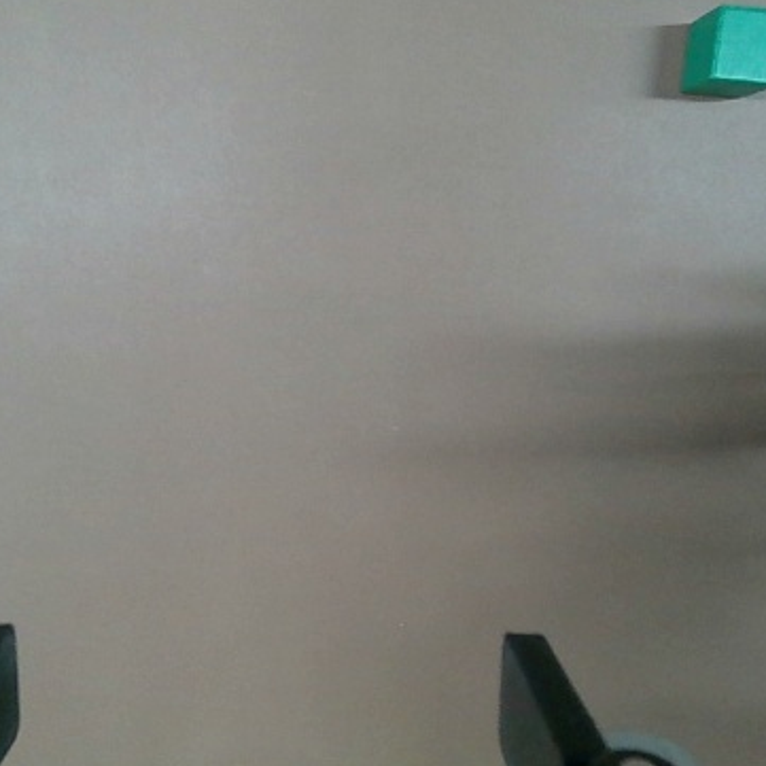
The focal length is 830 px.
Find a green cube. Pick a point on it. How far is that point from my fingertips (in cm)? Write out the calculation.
Where the fingertips would meet: pixel (260, 683), depth ≈ 16.4 cm
Green cube: pixel (737, 43), depth ≈ 56.0 cm
Ahead = object depth - fingertip depth = 56.0 - 16.4 = 39.6 cm
Right of the fingertips ≈ 30.2 cm
Down from the fingertips ≈ -28.8 cm
Distance = √(ahead² + right² + down²) = √(39.6² + 30.2² + (-28.8)²) = 57.5 cm
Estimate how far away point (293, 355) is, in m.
0.643
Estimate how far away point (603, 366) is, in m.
0.641
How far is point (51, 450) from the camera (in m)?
0.658
